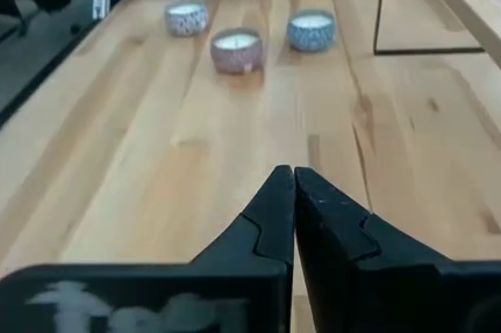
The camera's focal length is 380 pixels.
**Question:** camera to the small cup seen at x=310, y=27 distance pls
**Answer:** 46.6 cm from the camera.

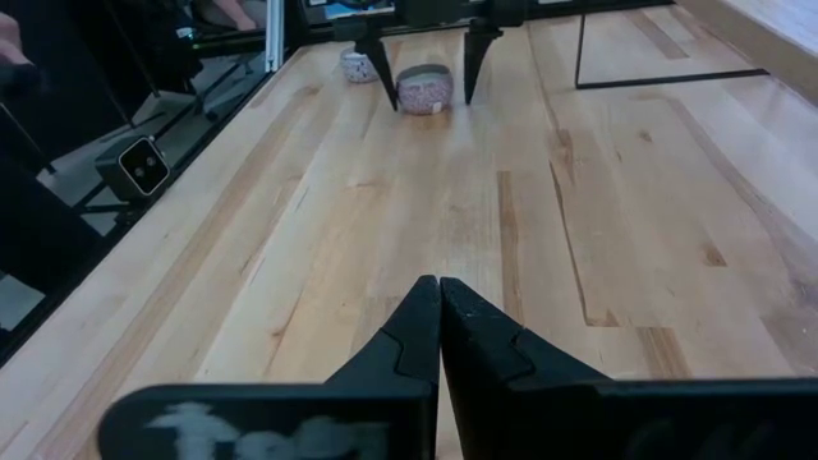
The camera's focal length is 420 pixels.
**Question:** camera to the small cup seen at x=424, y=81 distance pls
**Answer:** 43.4 cm from the camera.

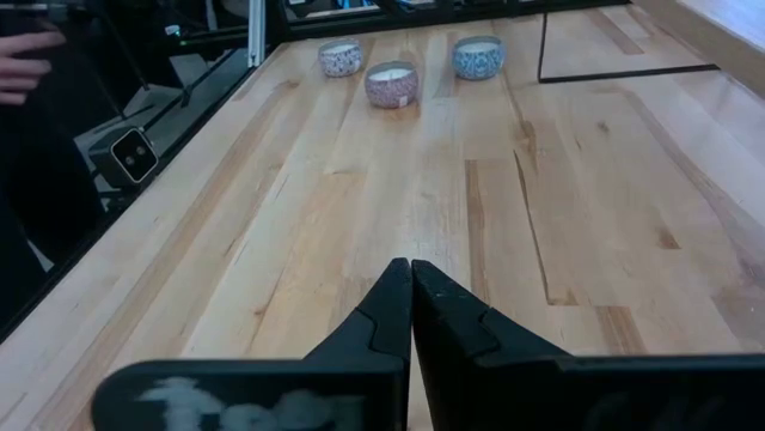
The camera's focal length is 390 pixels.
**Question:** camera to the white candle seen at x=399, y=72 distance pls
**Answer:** 44.7 cm from the camera.

